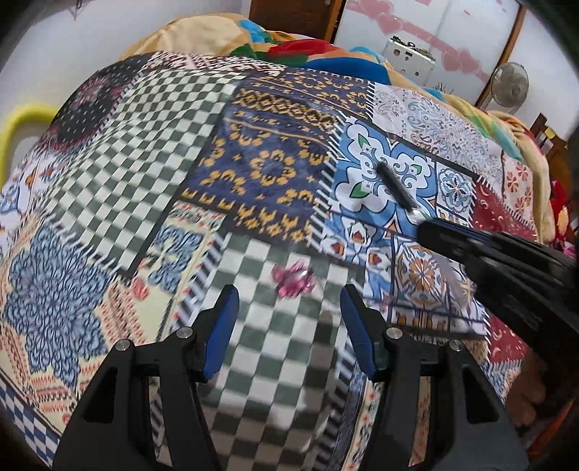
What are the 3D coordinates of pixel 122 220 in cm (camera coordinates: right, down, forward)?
(-14.4, -1.1, 15.0)

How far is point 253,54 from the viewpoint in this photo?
302 millimetres

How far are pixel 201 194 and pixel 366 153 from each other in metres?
0.173

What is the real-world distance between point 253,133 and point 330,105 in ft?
0.324

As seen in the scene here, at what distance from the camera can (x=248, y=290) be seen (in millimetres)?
138

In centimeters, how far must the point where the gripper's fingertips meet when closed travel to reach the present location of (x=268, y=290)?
1.7

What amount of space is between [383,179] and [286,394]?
0.165 metres

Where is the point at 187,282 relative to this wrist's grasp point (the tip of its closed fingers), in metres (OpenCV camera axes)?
(-0.068, -0.002, 0.004)

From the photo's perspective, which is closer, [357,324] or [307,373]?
[357,324]

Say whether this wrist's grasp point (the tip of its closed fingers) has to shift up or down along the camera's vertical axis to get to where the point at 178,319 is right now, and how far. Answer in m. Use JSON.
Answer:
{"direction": "down", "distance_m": 0.020}

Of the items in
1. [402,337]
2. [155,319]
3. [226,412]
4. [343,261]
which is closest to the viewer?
[402,337]

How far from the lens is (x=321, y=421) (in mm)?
99

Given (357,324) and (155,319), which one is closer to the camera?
(357,324)

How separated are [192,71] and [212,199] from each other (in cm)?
21.3

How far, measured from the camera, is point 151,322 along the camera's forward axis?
0.380 ft

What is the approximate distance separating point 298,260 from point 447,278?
144 millimetres

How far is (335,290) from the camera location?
0.147m

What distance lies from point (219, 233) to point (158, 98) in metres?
0.218

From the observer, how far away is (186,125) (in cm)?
20.0

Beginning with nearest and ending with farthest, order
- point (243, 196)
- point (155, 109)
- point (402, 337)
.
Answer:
point (402, 337) < point (243, 196) < point (155, 109)

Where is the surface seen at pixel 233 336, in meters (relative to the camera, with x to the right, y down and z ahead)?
(-0.034, 0.062, 0.121)

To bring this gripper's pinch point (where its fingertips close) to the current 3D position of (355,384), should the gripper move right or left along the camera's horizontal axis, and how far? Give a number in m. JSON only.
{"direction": "right", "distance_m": 0.043}

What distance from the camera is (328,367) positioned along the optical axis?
0.390 feet

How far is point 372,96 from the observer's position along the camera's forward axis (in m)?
0.249

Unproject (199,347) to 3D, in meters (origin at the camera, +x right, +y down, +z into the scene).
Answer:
(-0.034, 0.043, 0.070)

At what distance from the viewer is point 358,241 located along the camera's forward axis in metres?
0.172
